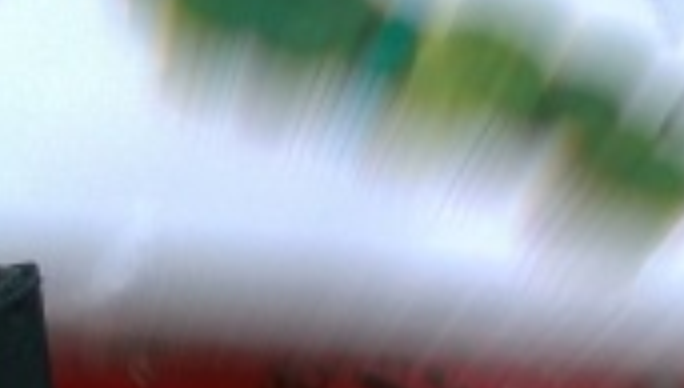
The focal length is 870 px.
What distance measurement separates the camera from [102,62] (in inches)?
5.67

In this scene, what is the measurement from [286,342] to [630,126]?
0.069m

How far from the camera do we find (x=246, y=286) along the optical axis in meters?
0.125

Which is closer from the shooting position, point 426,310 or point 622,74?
point 426,310

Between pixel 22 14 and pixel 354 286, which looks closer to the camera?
pixel 354 286

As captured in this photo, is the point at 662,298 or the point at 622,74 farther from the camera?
the point at 622,74

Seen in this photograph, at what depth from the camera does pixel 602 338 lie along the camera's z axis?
129mm

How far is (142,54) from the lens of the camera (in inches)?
5.76

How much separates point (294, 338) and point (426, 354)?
0.81 inches

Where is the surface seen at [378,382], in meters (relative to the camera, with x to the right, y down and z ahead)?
(0.006, 0.029, 0.133)

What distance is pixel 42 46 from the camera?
145 mm

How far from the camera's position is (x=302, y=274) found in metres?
0.125

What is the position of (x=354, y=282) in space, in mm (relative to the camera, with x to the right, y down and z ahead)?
(2, 13, 125)

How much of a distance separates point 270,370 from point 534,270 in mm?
43

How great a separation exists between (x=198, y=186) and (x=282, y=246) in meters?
0.016

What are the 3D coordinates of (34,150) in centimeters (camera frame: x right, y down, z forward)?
(-4.5, -0.6, 13.1)

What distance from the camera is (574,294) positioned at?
0.412ft

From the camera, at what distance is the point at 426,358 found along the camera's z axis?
133 mm

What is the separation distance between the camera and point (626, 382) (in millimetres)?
135

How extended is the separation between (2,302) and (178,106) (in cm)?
6.8
